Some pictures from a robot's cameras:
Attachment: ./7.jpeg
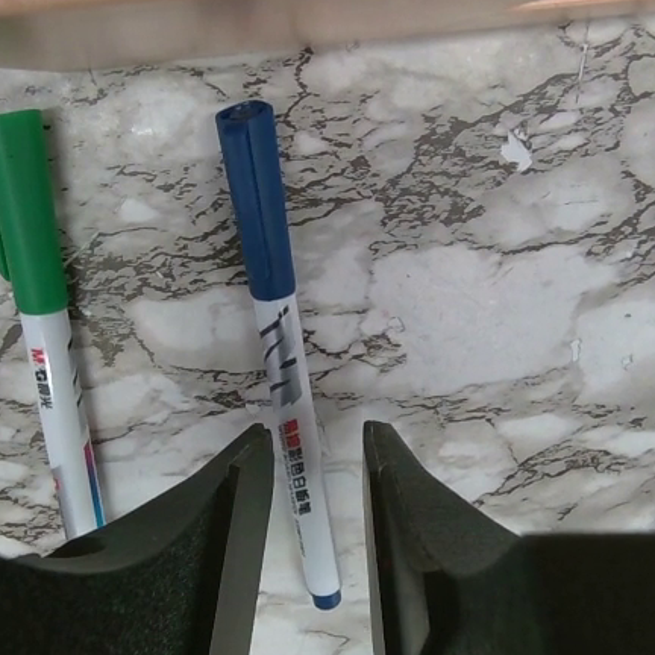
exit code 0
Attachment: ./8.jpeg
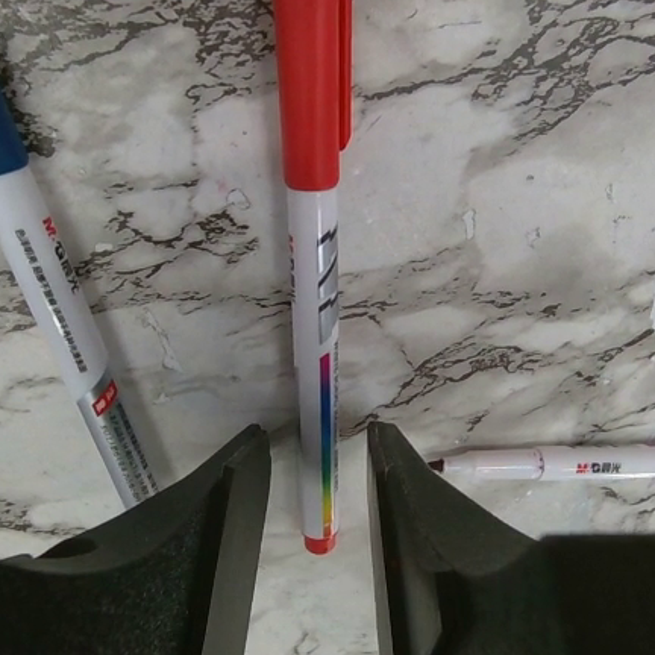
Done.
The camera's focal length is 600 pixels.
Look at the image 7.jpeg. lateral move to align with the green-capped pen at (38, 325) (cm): left 6
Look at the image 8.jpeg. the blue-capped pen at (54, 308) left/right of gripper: left
